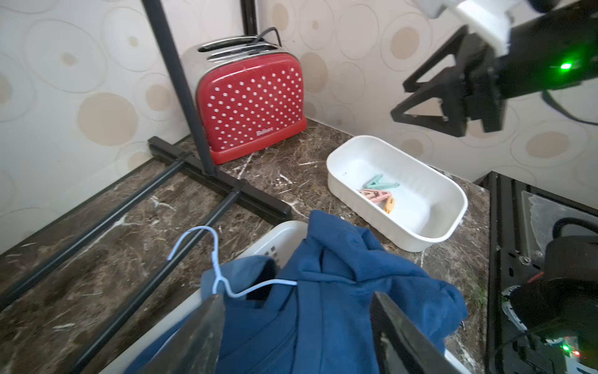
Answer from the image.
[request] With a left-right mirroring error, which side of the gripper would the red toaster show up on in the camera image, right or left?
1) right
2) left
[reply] 1
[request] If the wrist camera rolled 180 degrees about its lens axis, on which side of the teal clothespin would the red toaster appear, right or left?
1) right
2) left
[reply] 1
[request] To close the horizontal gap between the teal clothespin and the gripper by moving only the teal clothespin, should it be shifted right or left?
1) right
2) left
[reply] 2
